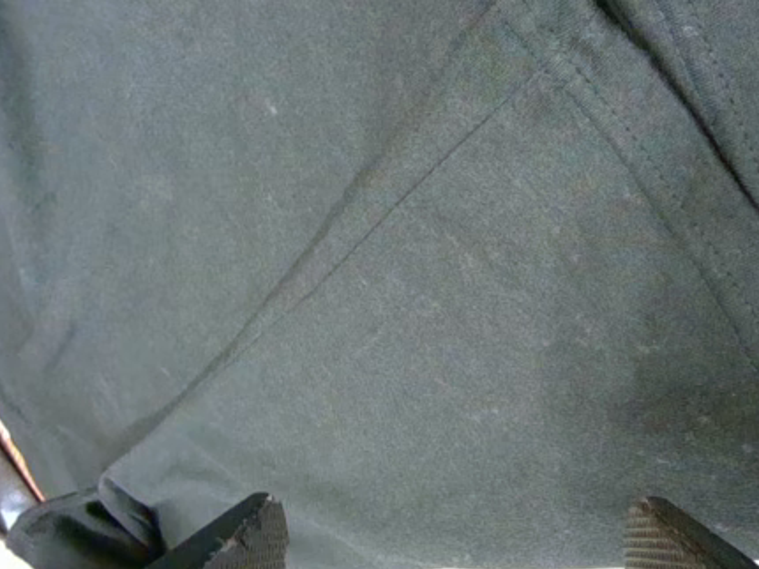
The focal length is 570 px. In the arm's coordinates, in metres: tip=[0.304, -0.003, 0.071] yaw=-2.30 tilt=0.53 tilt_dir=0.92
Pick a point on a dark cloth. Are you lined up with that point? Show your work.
Dark cloth: at (401, 262)
Spot straight below the gripper: (603, 329)
Error right in the image ≈ -0.068 m
Error up in the image ≈ 0.005 m
Image right, in the arm's axes = (cos(yaw), sin(yaw)) = (cos(-2.30), sin(-2.30)) = (-0.666, -0.746)
Image up, in the arm's axes = (-sin(yaw), cos(yaw)) = (0.746, -0.666)
Move = error right * image right + error up * image up = -0.068 * (-0.666, -0.746) + 0.005 * (0.746, -0.666) = (0.049, 0.047) m
Goal = tip + move = (0.304, -0.003) + (0.049, 0.047) = (0.353, 0.044) m
Distance to move = sqrt(0.049^2 + 0.047^2) = 0.068 m
Lined up (within 0.02 m)? 0.068 >= 0.02, so no
